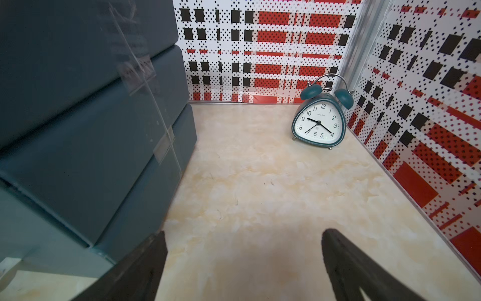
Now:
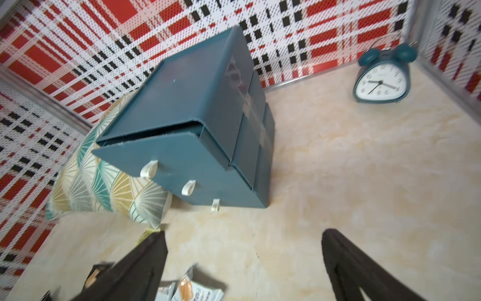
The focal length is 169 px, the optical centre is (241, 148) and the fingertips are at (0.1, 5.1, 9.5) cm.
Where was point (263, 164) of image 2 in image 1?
[150, 192]
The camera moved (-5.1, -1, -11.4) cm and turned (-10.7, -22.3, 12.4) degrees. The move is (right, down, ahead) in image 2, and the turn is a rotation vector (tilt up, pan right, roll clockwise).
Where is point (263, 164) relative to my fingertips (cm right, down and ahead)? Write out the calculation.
Same point in image 1: (150, 192)
Lens distortion: small
With the camera's turn undone = (150, 192) rotated by (10.7, 22.3, -12.4) degrees = (231, 166)
Shift in x = 231 - 263 = -32 px
Pixels from centre = 231 - 241 = -10 px
Depth = (focal length * move right - pixels from centre * move ahead) / shift = (169 * (-5.1) - (-10) * (-11.4)) / (-32) = (-861.9 - 114) / (-32) = -975.9 / (-32) = 30.5 cm
Right of the camera = (x - centre x) * depth / focal length = (263 - 241) * 30.5 / 169 = 4.0 cm
Down from the camera = (y - centre y) * depth / focal length = (164 - 148) * 30.5 / 169 = 2.9 cm
From the fingertips = (right, down, depth) - fingertips = (4.0, 2.9, 30.5) - (0.1, 5.1, 9.5) = (3.9, -2.2, 21.0) cm
Would closing now pinch that exact spot? no
